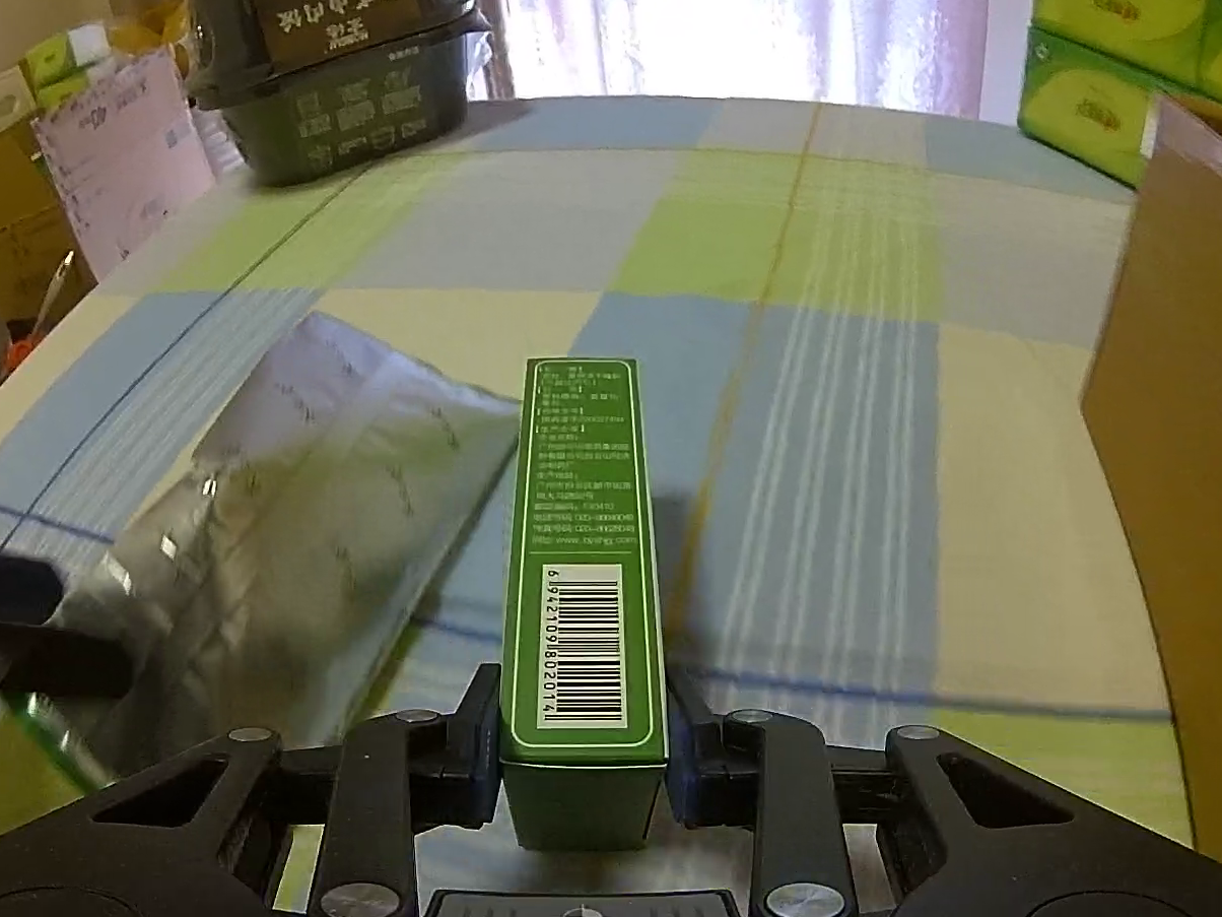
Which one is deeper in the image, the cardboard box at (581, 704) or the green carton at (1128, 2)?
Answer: the green carton
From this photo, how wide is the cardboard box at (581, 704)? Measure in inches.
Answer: 1.0 in
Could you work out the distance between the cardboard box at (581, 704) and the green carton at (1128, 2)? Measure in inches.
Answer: 19.6 in
